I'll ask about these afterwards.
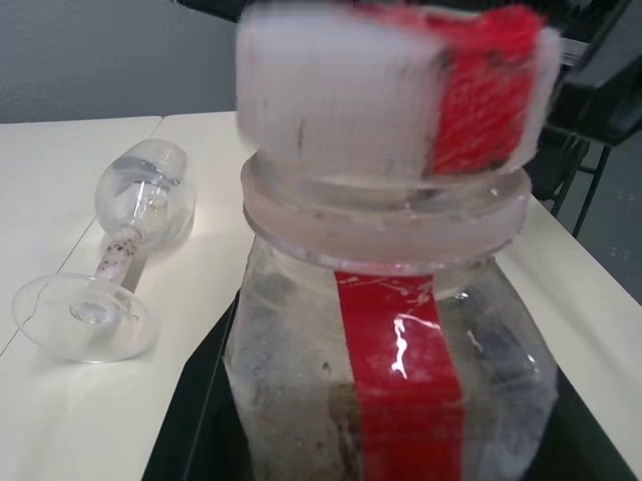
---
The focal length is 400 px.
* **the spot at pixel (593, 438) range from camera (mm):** 61
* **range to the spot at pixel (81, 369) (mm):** 237
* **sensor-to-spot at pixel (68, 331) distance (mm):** 248
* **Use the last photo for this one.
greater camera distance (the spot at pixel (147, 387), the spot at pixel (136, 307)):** spot at pixel (136, 307)
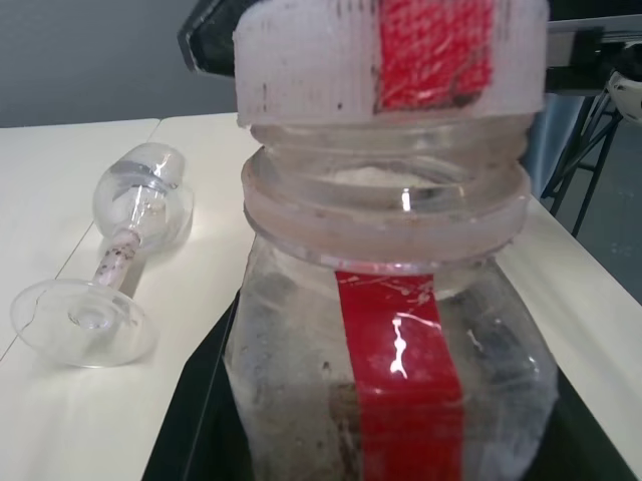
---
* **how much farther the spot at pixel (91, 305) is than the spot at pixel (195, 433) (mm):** 196
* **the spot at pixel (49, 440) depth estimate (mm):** 206
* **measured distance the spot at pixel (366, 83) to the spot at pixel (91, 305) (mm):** 255
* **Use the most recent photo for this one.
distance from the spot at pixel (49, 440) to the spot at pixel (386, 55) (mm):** 251
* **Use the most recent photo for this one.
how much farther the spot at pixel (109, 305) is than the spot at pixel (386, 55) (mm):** 193
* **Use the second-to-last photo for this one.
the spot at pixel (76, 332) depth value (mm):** 249
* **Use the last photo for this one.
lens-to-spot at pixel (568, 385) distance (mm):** 69
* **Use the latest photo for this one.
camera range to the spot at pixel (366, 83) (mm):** 63
